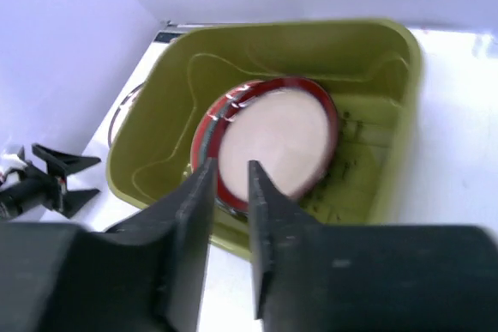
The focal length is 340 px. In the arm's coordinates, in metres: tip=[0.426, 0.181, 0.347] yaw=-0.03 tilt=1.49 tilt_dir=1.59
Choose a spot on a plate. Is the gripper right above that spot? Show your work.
Plate: at (280, 125)
Spot straight below the gripper: (380, 283)
Offset right in the picture ≈ -0.074 m
Offset up in the picture ≈ 0.189 m
Picture right, in the arm's axes = (cos(yaw), sin(yaw)) = (cos(-0.03), sin(-0.03)) = (1.000, -0.030)
Picture up, in the arm's axes = (-sin(yaw), cos(yaw)) = (0.030, 1.000)
Move = offset right × picture right + offset up × picture up = -0.074 × (1.000, -0.030) + 0.189 × (0.030, 1.000) = (-0.068, 0.191) m
New position = tip + move = (0.426, 0.181) + (-0.068, 0.191) = (0.358, 0.372) m
Length of the move = √((-0.068)² + 0.191²) = 0.203 m
Lined up (within 0.02 m)? 0.203 ≥ 0.02, so no
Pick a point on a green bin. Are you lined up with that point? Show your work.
Green bin: at (366, 62)
Spot straight below the gripper: (380, 283)
Offset right in the picture ≈ 0.053 m (measured parallel to the ground, though from here the point appears left of the landing spot)
Offset up in the picture ≈ 0.235 m
Picture right, in the arm's axes = (cos(yaw), sin(yaw)) = (cos(-0.03), sin(-0.03)) = (1.000, -0.030)
Picture up, in the arm's axes = (-sin(yaw), cos(yaw)) = (0.030, 1.000)
Move = offset right × picture right + offset up × picture up = 0.053 × (1.000, -0.030) + 0.235 × (0.030, 1.000) = (0.060, 0.233) m
New position = tip + move = (0.426, 0.181) + (0.060, 0.233) = (0.486, 0.414) m
Length of the move = √(0.060² + 0.233²) = 0.241 m
Lined up (within 0.02 m)? 0.241 ≥ 0.02, so no
